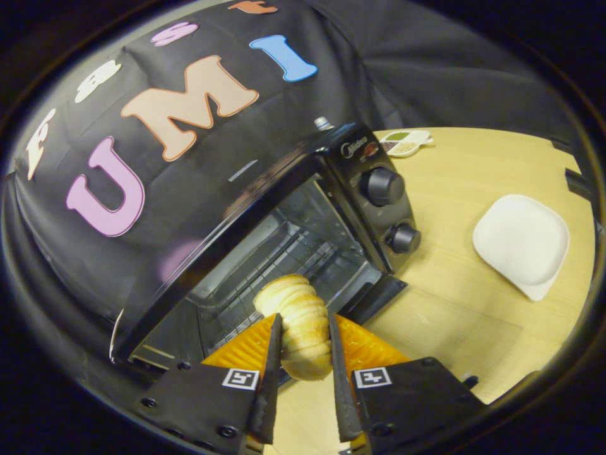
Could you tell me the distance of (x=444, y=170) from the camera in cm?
33.8

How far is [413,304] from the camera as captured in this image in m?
0.207

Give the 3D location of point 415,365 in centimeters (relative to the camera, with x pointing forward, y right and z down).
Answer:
(5.7, 4.7, 6.6)

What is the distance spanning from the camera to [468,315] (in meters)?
0.151

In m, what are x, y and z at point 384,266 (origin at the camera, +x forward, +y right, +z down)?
(0.217, 0.092, 0.051)

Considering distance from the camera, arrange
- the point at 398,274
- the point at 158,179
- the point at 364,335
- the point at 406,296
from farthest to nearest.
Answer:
1. the point at 158,179
2. the point at 398,274
3. the point at 406,296
4. the point at 364,335

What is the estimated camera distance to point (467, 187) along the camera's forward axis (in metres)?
0.276

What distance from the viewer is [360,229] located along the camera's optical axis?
0.181 metres

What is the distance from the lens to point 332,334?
0.354 ft

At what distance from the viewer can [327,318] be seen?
5.24 inches

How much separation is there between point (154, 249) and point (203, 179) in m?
0.295

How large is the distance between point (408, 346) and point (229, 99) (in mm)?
743

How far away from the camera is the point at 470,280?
18.1 centimetres

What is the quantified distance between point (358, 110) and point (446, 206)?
0.646m

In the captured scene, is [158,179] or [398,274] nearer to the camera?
[398,274]

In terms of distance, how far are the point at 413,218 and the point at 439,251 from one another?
0.303ft

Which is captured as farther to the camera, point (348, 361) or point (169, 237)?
point (169, 237)

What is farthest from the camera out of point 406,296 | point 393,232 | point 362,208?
point 406,296

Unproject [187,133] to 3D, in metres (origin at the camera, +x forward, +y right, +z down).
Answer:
(0.462, -0.327, -0.311)

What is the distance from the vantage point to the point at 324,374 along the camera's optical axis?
0.317 ft

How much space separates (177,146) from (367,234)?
569mm

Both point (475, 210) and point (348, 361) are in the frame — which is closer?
point (348, 361)

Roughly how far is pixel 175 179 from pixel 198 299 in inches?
15.82
